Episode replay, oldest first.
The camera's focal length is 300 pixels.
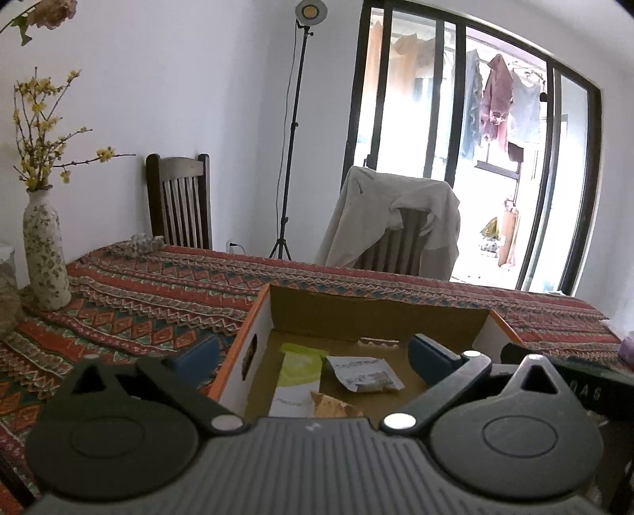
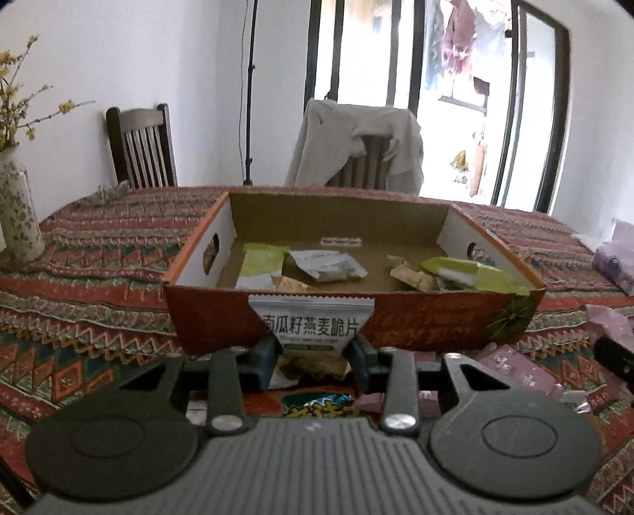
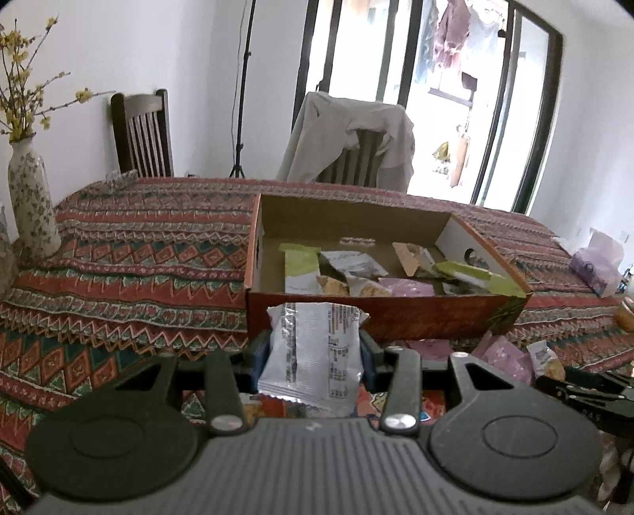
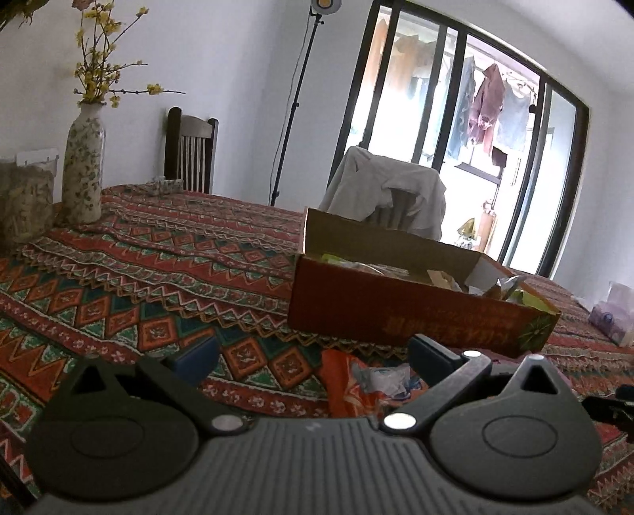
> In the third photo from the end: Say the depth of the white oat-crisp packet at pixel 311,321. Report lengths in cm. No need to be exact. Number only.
12
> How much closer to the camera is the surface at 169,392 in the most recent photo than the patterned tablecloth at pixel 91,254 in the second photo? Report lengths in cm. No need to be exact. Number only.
28
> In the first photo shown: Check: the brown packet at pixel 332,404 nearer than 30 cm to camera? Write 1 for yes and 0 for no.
1
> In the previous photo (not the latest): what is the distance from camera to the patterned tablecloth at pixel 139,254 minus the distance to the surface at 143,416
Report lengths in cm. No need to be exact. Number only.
32
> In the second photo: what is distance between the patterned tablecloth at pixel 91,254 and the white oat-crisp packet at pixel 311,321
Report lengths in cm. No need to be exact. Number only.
41
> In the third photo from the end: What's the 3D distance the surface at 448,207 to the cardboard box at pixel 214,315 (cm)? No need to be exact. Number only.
36
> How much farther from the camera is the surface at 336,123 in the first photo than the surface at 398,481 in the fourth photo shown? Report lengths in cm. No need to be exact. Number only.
175
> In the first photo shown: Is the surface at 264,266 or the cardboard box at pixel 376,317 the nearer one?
cardboard box at pixel 376,317
